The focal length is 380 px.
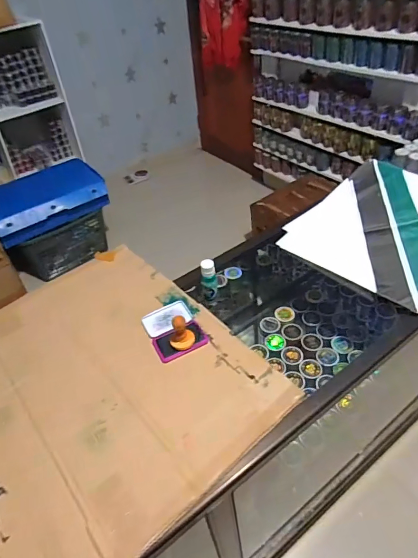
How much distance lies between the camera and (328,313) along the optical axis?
3.579ft

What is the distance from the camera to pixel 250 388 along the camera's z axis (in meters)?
0.690

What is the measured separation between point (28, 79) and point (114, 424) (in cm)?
246.6

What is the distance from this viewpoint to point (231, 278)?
1.259 m

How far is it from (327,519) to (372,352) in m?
0.956

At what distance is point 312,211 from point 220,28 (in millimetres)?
2084

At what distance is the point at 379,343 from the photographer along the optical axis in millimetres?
755

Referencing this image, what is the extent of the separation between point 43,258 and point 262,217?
1317 millimetres

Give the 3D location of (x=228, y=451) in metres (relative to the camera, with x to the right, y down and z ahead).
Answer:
(0.032, 0.279, 0.615)

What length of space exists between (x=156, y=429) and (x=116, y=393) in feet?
0.366

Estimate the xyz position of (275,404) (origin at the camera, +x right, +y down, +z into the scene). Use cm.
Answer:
(11.6, 21.8, 65.9)

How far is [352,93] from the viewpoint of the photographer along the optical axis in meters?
2.024

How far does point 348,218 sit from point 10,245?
6.002 feet

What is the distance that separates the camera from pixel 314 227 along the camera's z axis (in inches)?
38.85

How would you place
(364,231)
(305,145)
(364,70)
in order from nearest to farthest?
(364,231), (364,70), (305,145)

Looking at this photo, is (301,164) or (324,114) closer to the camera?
(324,114)

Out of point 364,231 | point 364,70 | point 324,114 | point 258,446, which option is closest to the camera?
point 258,446

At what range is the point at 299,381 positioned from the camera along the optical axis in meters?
0.944

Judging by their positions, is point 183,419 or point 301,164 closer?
point 183,419

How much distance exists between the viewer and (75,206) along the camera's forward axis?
2197 millimetres

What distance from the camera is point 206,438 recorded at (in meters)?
0.633

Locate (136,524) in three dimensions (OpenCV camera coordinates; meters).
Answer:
(-0.104, 0.353, 0.549)
